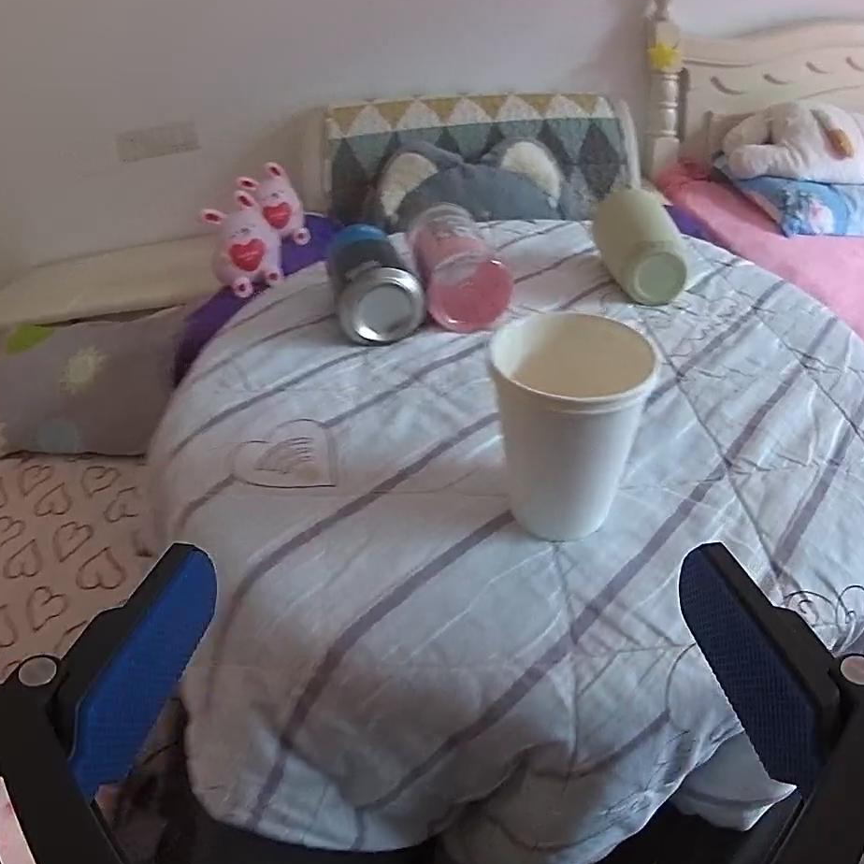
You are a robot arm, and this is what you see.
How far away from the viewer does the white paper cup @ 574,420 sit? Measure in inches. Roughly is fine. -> 9 in
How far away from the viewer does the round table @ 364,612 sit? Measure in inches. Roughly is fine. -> 10 in
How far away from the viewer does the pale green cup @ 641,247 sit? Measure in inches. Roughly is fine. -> 18 in
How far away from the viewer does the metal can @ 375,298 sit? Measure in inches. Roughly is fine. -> 16 in
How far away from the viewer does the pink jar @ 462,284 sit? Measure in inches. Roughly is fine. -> 17 in
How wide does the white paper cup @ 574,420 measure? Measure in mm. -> 61 mm
